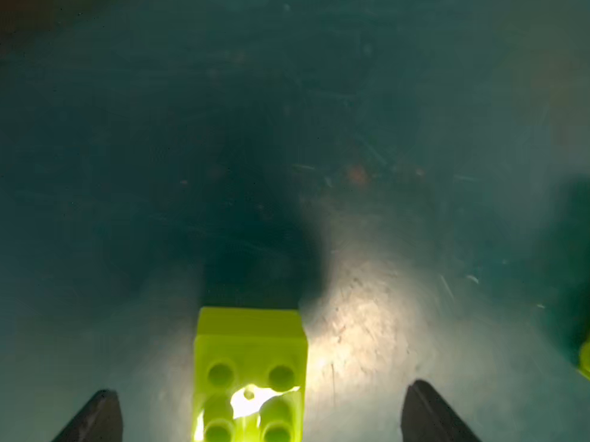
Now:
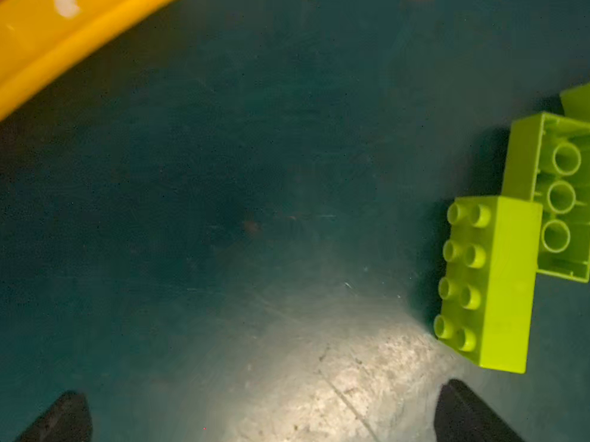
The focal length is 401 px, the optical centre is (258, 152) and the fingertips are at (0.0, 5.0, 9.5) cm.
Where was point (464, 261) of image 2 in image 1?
out of view
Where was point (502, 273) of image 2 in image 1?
out of view
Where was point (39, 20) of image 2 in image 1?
out of view
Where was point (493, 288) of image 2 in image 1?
out of view
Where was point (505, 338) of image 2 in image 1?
out of view
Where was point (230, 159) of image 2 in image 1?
[342, 71]
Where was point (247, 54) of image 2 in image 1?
out of view
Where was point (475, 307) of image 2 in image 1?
out of view
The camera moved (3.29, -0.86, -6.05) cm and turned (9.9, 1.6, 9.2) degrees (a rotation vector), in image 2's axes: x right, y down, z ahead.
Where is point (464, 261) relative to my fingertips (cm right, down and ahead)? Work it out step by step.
Same point in image 1: out of view, so can't triangulate
Estimated depth ≈ 17.5 cm
Right of the camera ≈ 9.0 cm
Down from the camera ≈ 4.5 cm
From the fingertips = (right, down, depth) − fingertips = (9.0, 4.5, 17.5) − (0.0, 5.0, 9.5) = (9.0, -0.5, 8.0) cm
Between the fingers? no
